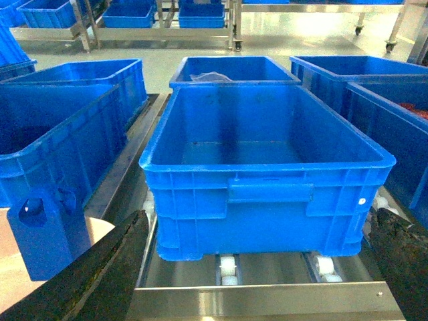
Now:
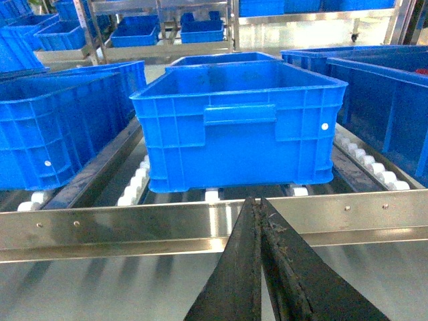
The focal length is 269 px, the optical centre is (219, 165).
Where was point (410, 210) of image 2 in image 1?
out of view
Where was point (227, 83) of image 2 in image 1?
[238, 104]
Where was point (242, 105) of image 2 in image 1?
[274, 182]
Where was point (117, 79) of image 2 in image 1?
[115, 93]
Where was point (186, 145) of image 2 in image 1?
[204, 217]
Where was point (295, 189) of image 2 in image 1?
[319, 258]
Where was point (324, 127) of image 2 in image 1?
[361, 202]
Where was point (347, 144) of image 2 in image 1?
hidden
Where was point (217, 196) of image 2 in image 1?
[233, 264]
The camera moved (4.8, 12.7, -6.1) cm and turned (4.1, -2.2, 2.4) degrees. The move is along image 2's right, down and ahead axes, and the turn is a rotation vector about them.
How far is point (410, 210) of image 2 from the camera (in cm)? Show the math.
In image 1: out of view, so can't triangulate
Depth by eye ≈ 41.0 cm
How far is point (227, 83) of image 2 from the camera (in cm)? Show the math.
In image 1: (238, 104)
Lens distortion: small
Without the rotation = (238, 104) rotated by (-4.1, 2.2, -2.4) degrees = (246, 123)
Parallax in y = 123 − 83 = 40 px
Pixels from centre = 123 − 165 = -42 px
Depth = (focal length × move down − pixels from centre × move ahead) ÷ parallax = (269 × 12.7 − (-42) × (-6.1)) ÷ 40 = (3416.3 − 256.2) ÷ 40 = 3160.1 ÷ 40 = 79.0 cm
